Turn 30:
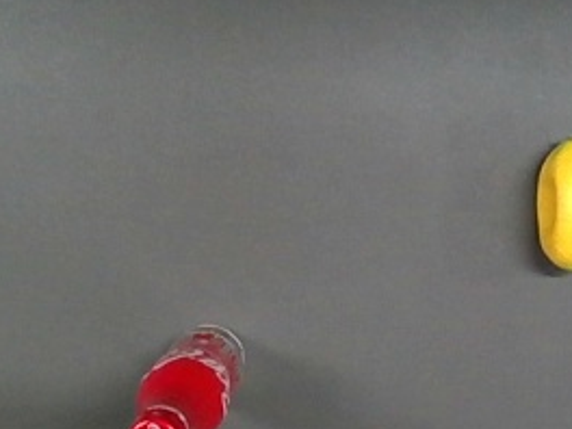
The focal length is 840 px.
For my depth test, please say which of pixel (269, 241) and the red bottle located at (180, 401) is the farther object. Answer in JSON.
{"answer": "pixel (269, 241)"}

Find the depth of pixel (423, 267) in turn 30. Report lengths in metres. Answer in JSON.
{"answer_m": 0.580}

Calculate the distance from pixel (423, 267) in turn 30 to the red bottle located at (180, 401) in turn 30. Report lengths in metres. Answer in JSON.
{"answer_m": 0.217}

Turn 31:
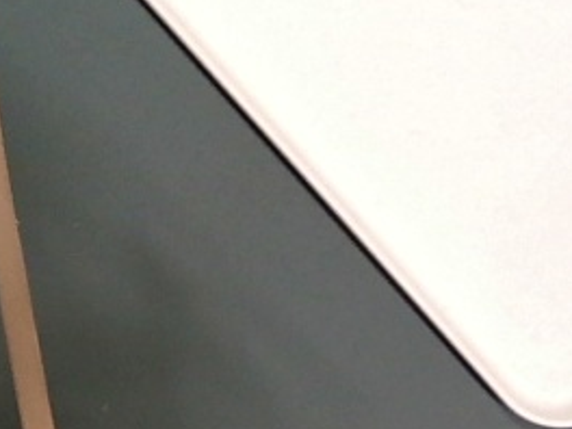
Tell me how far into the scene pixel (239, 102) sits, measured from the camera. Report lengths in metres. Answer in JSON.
{"answer_m": 0.386}

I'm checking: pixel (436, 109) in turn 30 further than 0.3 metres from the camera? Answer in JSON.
{"answer": true}

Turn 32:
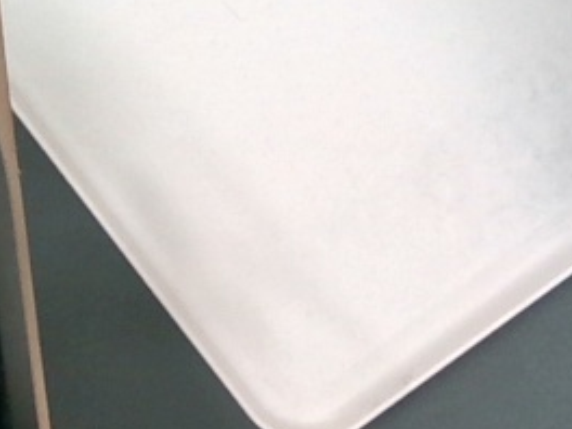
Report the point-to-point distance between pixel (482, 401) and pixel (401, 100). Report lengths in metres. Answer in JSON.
{"answer_m": 0.143}

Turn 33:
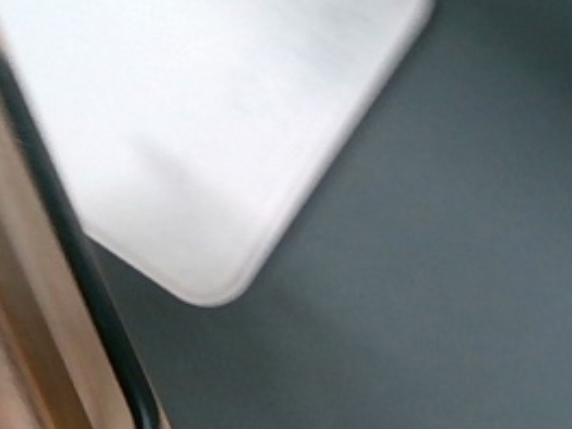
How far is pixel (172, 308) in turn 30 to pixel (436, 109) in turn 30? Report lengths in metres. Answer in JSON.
{"answer_m": 0.230}

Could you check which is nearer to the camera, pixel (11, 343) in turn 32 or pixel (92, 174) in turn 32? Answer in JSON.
{"answer": "pixel (11, 343) in turn 32"}

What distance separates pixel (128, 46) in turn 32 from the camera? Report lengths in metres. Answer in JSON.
{"answer_m": 0.389}

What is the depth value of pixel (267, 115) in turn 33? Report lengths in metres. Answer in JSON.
{"answer_m": 0.554}

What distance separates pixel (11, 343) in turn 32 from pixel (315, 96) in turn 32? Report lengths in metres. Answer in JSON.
{"answer_m": 0.274}

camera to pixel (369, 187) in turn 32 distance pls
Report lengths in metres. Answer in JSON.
{"answer_m": 0.381}

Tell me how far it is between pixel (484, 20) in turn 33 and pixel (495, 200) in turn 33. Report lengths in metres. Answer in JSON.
{"answer_m": 0.113}

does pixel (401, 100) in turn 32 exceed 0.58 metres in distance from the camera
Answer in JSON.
{"answer": false}

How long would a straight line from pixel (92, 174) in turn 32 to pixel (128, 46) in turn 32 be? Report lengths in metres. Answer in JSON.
{"answer_m": 0.060}

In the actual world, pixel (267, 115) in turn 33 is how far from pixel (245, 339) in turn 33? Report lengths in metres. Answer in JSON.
{"answer_m": 0.148}

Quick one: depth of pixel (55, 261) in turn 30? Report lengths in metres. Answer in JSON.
{"answer_m": 0.595}

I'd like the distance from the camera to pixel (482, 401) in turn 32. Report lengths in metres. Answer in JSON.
{"answer_m": 0.379}

